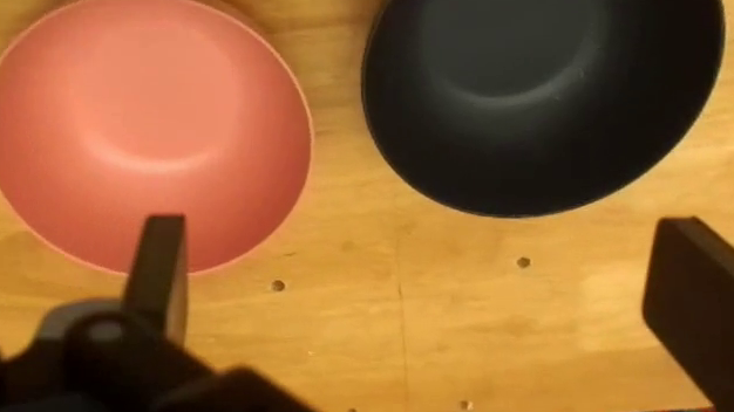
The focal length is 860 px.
### Width of the pink bowl at column 144, row 111 please. I need it in cm. No need to be exact.
17

### distance the pink bowl at column 144, row 111 and the black bowl at column 541, row 64
I need it in cm. No need to be exact.
23

### what is distance of the pink bowl at column 144, row 111 to the camera
I need it in cm. No need to be exact.
50

